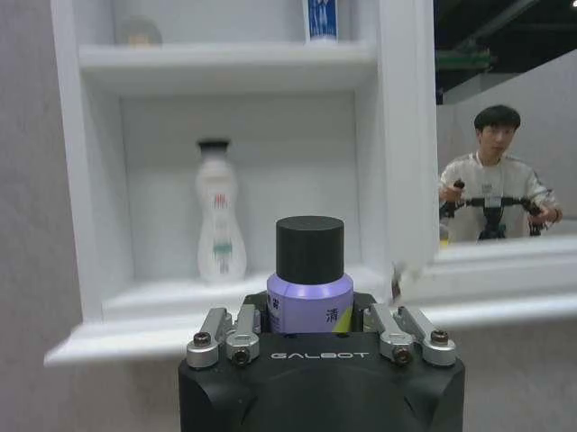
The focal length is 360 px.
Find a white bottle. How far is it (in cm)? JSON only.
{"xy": [221, 226], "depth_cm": 35.5}
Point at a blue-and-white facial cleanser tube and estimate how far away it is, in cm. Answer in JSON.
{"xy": [322, 18], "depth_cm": 36.7}
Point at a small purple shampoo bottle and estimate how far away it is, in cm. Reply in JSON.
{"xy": [308, 271], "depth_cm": 17.8}
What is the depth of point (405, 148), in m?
0.314
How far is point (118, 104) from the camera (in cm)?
38.3
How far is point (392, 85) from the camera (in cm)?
31.1
